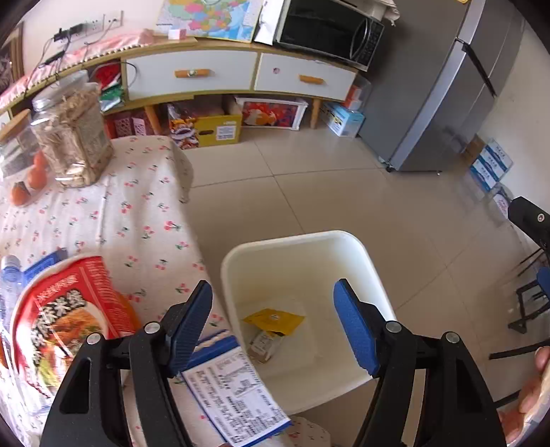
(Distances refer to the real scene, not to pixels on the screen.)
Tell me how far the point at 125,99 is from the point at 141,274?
29.05 inches

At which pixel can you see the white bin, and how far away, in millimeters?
(366, 262), 316 millimeters

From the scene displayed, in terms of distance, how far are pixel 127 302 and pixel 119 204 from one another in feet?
0.431

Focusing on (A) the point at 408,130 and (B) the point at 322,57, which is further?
(A) the point at 408,130

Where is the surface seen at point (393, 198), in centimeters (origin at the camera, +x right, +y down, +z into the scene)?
(54.0, -11.5, 89.2)

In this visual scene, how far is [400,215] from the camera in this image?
0.835 metres

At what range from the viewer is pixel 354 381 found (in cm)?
20.5

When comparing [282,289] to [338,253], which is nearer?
[338,253]

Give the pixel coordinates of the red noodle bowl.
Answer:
(60, 313)

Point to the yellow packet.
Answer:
(274, 319)

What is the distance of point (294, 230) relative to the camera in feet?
2.178

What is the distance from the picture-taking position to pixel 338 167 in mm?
922

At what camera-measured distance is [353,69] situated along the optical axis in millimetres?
786

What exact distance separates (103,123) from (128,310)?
0.262m

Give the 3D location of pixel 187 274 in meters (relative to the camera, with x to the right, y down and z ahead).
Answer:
(-0.086, 0.050, 0.200)

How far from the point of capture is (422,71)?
63.2cm

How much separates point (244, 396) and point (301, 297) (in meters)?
0.390

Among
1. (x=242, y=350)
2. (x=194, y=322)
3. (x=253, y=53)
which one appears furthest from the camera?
(x=253, y=53)

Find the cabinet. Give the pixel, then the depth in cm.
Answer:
(224, 75), 66.0 cm

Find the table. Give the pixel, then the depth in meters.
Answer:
(135, 214), 0.220 meters

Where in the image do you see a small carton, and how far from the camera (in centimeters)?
(265,343), 42.2 centimeters

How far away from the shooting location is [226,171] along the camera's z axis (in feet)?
2.449

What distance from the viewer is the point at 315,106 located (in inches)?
37.93
